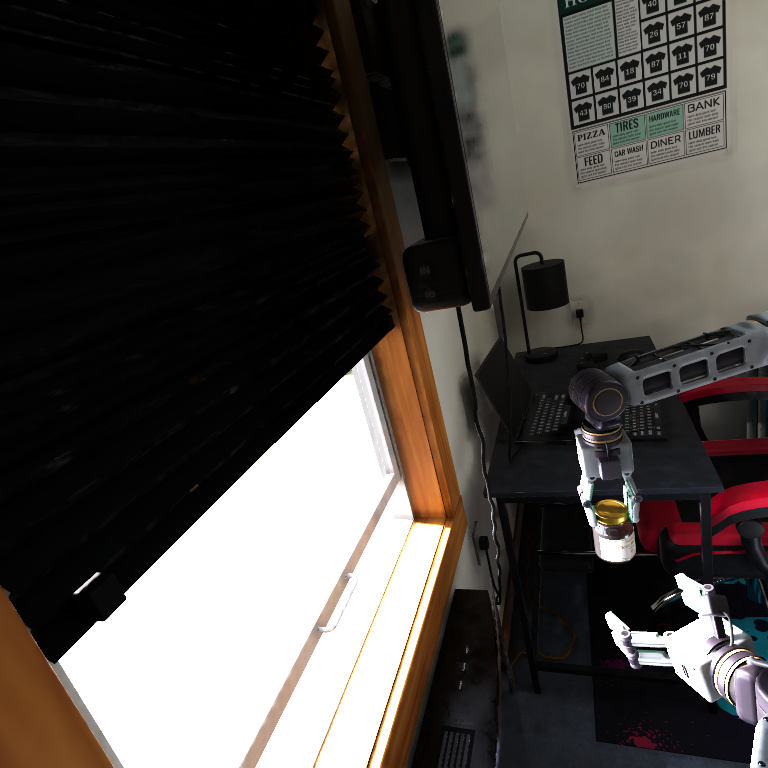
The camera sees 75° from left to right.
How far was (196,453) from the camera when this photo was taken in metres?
0.527

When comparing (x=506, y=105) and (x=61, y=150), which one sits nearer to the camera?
(x=61, y=150)

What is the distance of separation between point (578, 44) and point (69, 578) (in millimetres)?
2210

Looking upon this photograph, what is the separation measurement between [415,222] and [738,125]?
137.2 centimetres

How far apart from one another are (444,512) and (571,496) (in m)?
0.318

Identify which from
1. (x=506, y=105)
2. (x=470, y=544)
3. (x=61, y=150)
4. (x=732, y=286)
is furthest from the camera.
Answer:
(x=732, y=286)

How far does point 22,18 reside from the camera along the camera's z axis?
15.27 inches

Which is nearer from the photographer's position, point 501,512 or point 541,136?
point 501,512

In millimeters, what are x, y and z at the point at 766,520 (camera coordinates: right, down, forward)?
(1031, 368, 1356)

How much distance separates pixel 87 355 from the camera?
0.409 m

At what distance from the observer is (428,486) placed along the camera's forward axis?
1.228 m

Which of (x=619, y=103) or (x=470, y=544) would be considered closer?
(x=470, y=544)

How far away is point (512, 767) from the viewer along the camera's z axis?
0.922 metres

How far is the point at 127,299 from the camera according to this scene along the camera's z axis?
1.526 ft

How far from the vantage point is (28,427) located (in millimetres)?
358

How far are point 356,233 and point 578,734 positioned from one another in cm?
148.0

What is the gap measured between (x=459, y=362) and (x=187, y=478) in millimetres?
1159

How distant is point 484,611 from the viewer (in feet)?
3.676

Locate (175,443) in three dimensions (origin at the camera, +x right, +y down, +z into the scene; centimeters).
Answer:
(-20.5, 5.9, 49.5)

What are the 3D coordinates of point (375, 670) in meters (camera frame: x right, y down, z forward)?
(-0.015, 0.505, 0.886)

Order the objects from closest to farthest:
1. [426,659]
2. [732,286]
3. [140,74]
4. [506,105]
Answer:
[140,74], [426,659], [506,105], [732,286]

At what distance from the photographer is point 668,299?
2066 mm

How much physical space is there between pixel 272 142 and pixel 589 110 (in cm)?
164.4
